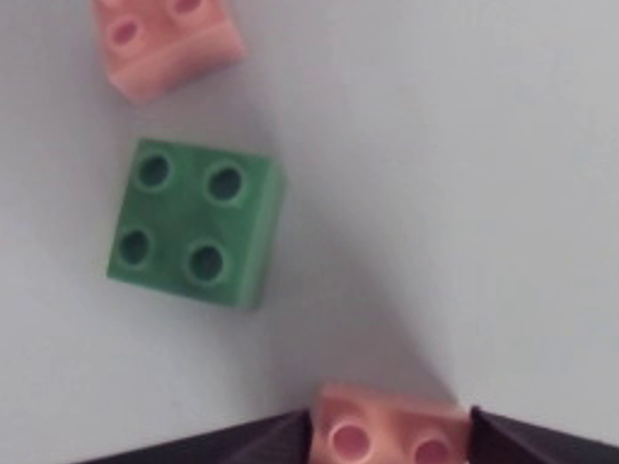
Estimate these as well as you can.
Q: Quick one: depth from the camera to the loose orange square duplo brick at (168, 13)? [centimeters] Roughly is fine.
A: Maybe 12 cm.
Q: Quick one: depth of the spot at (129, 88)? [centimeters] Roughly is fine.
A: Maybe 13 cm.
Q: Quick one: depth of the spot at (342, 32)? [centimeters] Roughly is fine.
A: Maybe 13 cm.
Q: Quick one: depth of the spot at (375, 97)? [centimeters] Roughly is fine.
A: Maybe 13 cm.
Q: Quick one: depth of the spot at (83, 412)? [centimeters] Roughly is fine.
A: Maybe 13 cm.
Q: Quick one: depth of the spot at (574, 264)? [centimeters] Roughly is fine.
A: Maybe 12 cm.
